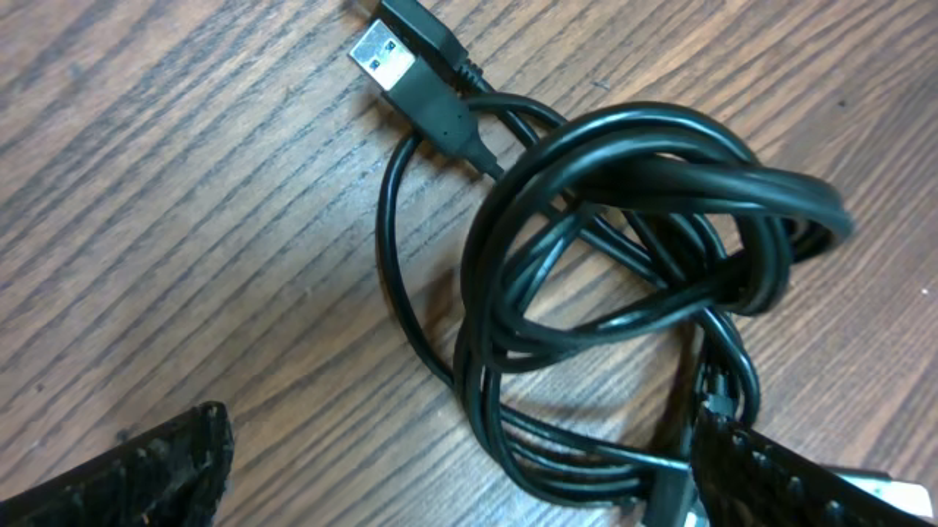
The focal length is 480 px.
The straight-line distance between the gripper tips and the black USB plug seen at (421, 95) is 8.4 cm.
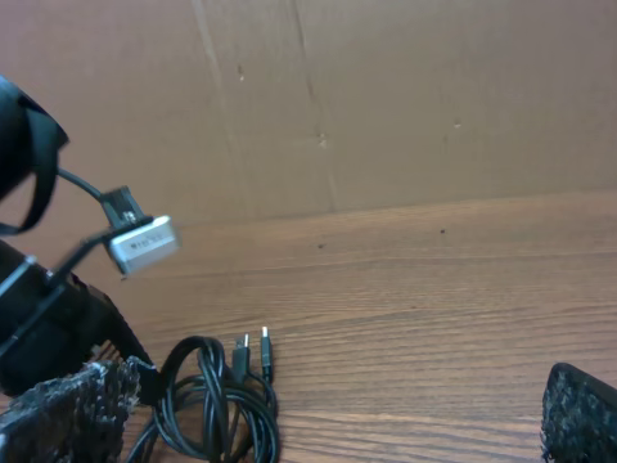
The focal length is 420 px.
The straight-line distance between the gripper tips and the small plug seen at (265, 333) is 30.9 cm.
